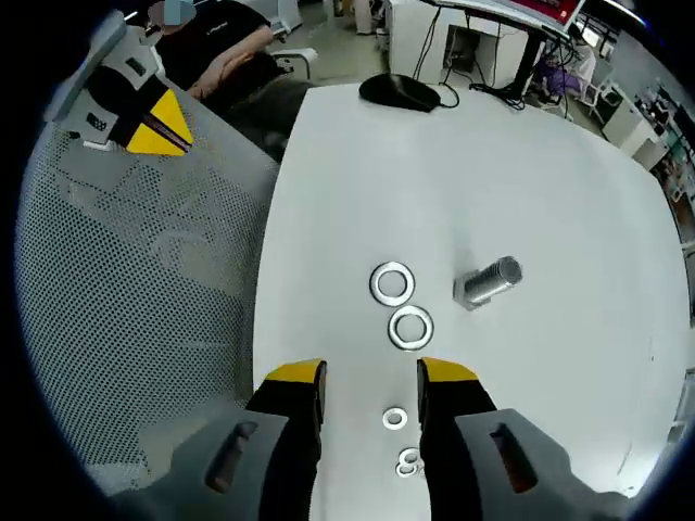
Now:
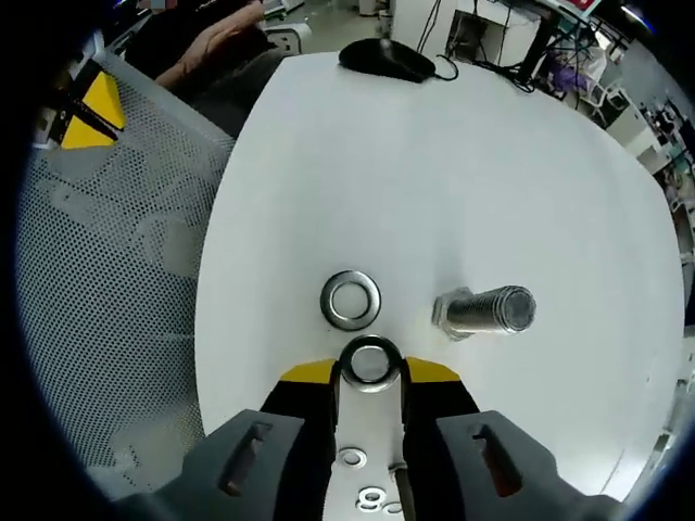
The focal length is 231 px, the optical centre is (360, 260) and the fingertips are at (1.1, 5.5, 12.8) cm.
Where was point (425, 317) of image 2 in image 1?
[448, 293]
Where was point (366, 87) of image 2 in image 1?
[384, 117]
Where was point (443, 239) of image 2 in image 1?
[457, 234]
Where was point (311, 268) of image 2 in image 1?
[358, 262]
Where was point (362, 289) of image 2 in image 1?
[400, 274]
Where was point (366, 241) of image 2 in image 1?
[399, 239]
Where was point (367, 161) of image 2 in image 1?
[393, 179]
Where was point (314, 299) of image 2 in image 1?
[364, 285]
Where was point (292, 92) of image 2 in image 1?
[323, 122]
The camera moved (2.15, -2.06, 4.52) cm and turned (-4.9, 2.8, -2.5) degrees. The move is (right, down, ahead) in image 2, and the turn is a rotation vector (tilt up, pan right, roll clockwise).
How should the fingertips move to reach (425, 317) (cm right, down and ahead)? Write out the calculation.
Match in image 1: (448, 293)
Lens distortion: small
With the camera's turn undone = (448, 293) rotated by (4.9, -2.8, 2.5) degrees = (434, 276)
Parallax in y = 276 - 317 = -41 px
Pixels from centre = 276 - 260 = 16 px
Depth = (focal length * move down - pixels from centre * move ahead) / parallax = (231 * (-2.06) - 16 * 4.52) / (-41) = (-475.86 - 72.32) / (-41) = -548.18 / (-41) = 13.4 cm
Right of the camera: about 3.9 cm
Down from the camera: about 3.5 cm
From the fingertips = (right, down, depth) - fingertips = (3.9, 3.5, 13.4) - (1.1, 5.5, 12.8) = (2.8, -2.0, 0.6) cm
Between the fingers? no
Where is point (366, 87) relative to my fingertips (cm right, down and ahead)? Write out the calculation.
Match in image 1: (384, 117)
Lens distortion: too large to triangulate
Depth: about 18.7 cm
Right of the camera: about 0.6 cm
Down from the camera: about -17.7 cm
From the fingertips = (right, down, depth) - fingertips = (0.6, -17.7, 18.7) - (1.1, 5.5, 12.8) = (-0.5, -23.2, 5.9) cm
Between the fingers? no
